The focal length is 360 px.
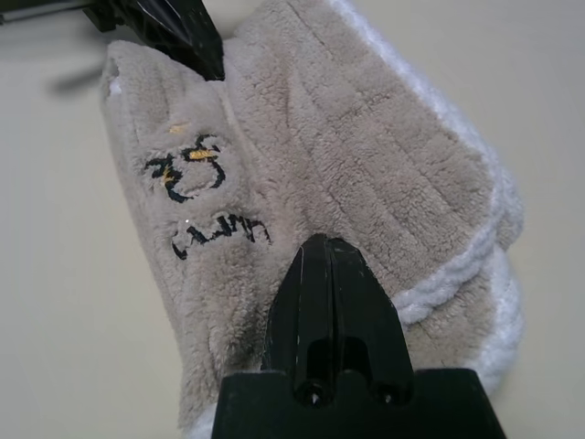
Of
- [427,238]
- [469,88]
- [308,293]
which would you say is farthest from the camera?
[469,88]

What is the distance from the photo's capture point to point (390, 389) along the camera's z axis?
6.8 centimetres

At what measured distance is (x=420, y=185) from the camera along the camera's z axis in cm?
13.1

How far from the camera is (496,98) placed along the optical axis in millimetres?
192

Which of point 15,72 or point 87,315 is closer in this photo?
point 87,315

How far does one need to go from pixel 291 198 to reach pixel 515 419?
0.10 m

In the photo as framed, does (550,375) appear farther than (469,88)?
No

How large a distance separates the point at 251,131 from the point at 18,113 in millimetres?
102

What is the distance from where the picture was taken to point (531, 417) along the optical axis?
10.1 cm

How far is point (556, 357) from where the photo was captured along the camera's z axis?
0.366 feet

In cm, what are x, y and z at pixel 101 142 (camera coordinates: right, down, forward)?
(-7.7, -3.2, 14.9)

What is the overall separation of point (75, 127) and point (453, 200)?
15.5 cm

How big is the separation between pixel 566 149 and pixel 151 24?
0.695ft

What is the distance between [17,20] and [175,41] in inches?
3.84

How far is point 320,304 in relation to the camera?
89 mm

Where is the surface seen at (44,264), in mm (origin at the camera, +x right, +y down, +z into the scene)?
(-81, 15, 119)

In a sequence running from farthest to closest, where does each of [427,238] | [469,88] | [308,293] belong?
[469,88] > [427,238] > [308,293]

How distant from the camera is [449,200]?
0.13 m

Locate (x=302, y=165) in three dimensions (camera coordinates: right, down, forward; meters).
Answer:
(0.006, -0.022, 0.145)

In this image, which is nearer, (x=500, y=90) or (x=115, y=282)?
(x=115, y=282)

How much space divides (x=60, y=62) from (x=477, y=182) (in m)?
0.20

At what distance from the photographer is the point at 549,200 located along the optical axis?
0.15 m

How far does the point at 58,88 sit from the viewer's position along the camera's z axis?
0.547 ft
